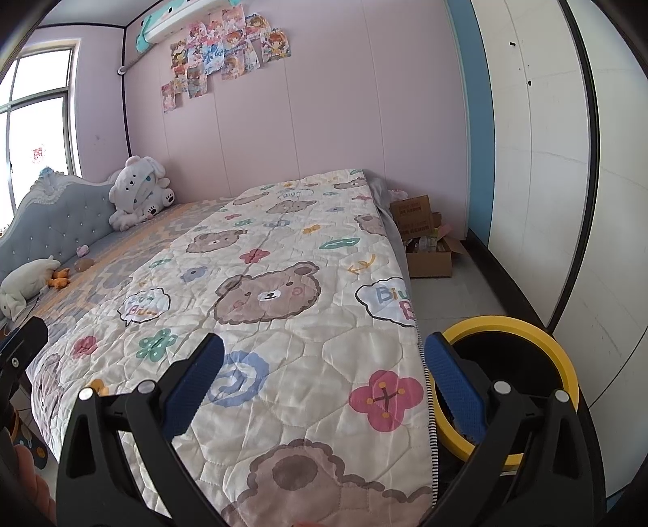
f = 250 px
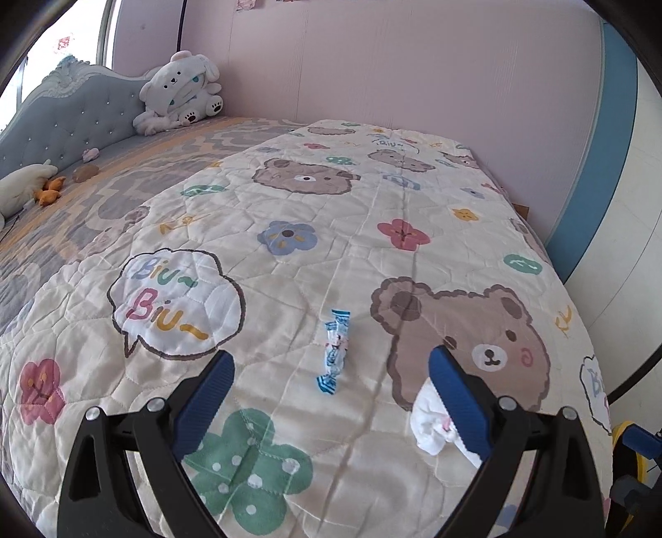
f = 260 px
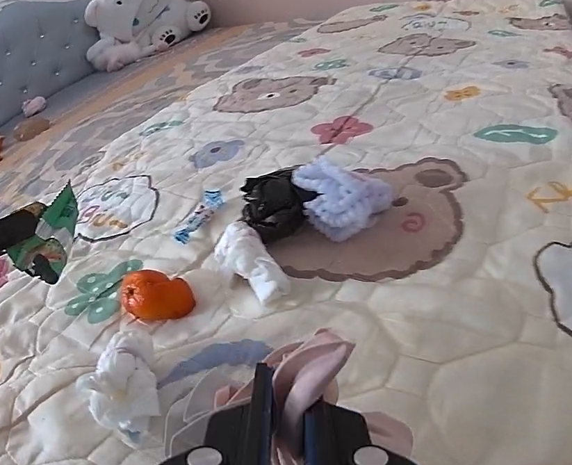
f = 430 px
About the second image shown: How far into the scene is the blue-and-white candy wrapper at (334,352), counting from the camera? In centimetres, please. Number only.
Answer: 19.9
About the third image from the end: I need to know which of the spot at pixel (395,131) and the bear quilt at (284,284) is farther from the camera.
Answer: spot at pixel (395,131)
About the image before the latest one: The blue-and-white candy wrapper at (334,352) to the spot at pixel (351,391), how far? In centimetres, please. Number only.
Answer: 3.5
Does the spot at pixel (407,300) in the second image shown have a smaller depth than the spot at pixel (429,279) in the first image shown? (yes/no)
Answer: Yes.
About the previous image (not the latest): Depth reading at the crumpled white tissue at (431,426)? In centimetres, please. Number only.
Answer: 14.6
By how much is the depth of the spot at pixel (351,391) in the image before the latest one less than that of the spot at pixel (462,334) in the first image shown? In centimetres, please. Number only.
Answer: 17.3
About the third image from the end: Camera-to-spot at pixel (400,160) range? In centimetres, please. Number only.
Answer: 153.8
